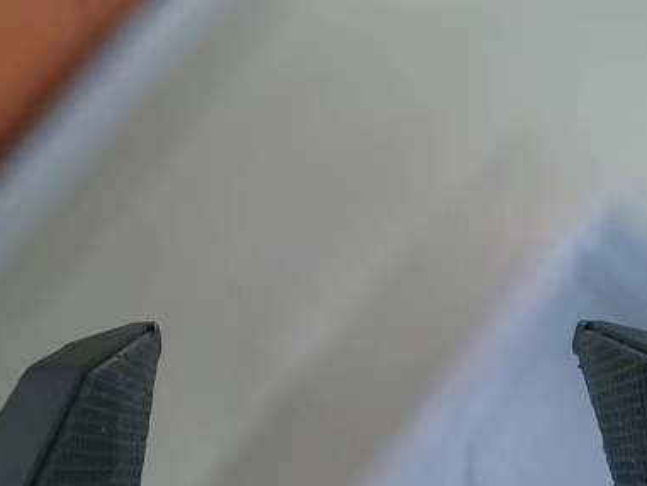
Input: How far from the camera would you say the spot at (340, 339) is in millimeters?
Output: 141mm
Input: If I'm looking through this camera, how far away is the spot at (111, 398) in millimeters?
Output: 79mm
Input: From the camera, how far is the spot at (466, 478) in millimeters?
Output: 137mm
Input: Tell me the distance between the spot at (466, 478) and the spot at (78, 483). Report lengths in millimeters.
Output: 92mm
Input: distance camera the spot at (262, 332)
Report lengths in millimeters.
Output: 139mm
Input: The spot at (522, 163) is how far from the camera in millimeters?
Output: 158mm
Input: Where along the depth axis is the spot at (248, 356), counting from the camera in millimeters?
Output: 137mm
